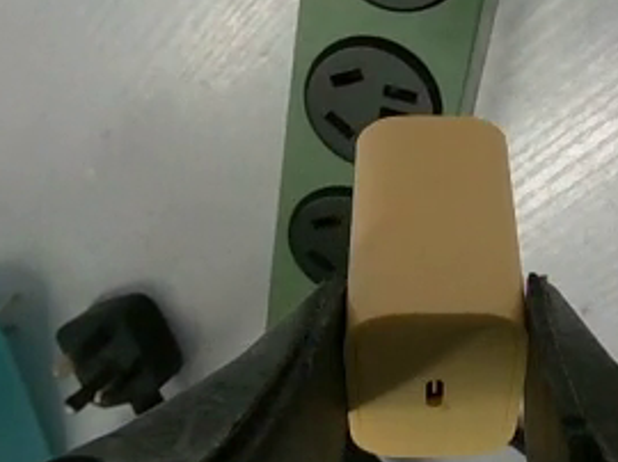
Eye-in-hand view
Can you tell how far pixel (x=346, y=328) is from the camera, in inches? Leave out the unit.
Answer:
5.3
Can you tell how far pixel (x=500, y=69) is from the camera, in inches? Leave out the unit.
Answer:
9.7
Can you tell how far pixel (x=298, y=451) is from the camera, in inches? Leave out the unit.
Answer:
4.4
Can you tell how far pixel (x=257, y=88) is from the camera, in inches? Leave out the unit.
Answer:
10.9
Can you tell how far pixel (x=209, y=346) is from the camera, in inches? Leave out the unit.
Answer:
13.4
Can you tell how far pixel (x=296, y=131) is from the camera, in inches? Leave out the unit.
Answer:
9.8
